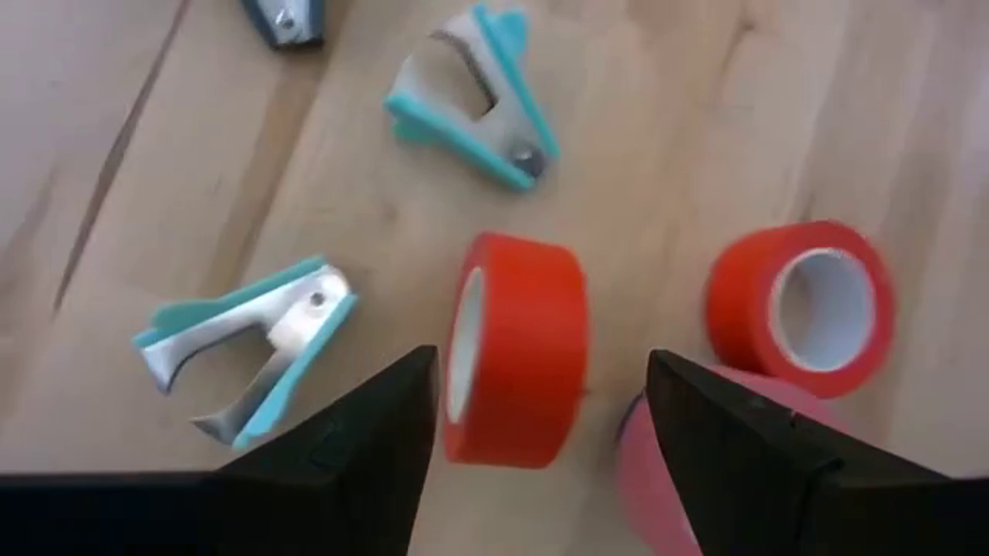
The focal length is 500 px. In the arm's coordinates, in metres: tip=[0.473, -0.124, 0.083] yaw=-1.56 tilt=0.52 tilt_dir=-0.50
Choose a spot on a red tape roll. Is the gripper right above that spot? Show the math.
Red tape roll: pixel (518, 371)
Spot straight below the gripper: (538, 368)
Gap right in the picture ≈ -0.004 m
Gap up in the picture ≈ 0.000 m
Picture right, in the arm's axes = (cos(yaw), sin(yaw)) = (cos(-1.56), sin(-1.56)) = (0.011, -1.000)
Picture up, in the arm's axes = (-sin(yaw), cos(yaw)) = (1.000, 0.011)
Move = gap right · picture right + gap up · picture up = -0.004 · (0.011, -1.000) + 0.000 · (1.000, 0.011) = (0.000, 0.004) m
Target = tip + move = (0.473, -0.124) + (0.000, 0.004) = (0.473, -0.120) m
Distance to move = √(0.000² + 0.004²) = 0.004 m
Lined up (within 0.02 m)? 0.004 < 0.02, so yes
